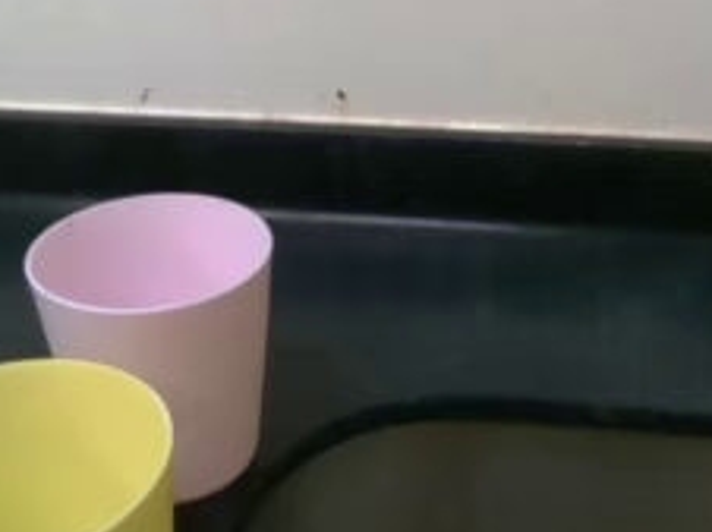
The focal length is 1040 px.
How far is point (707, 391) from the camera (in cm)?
38.6
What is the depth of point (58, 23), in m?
0.51
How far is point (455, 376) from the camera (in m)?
0.40
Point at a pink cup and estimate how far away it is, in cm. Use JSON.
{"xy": [146, 266], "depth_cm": 35.5}
